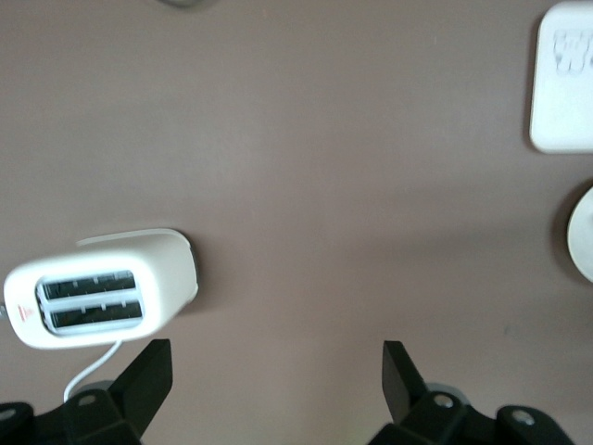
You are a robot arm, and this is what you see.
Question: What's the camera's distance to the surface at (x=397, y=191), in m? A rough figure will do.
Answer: approx. 0.61 m

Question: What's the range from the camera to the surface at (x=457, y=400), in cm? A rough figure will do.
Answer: approx. 10 cm

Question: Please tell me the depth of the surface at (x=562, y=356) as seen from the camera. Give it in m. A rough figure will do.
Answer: approx. 0.64 m

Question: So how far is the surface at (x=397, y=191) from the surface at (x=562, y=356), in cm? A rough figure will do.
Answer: approx. 43 cm

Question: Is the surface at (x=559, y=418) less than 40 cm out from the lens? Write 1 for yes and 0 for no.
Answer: 0

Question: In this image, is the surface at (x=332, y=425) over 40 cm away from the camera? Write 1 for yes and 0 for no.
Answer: 1

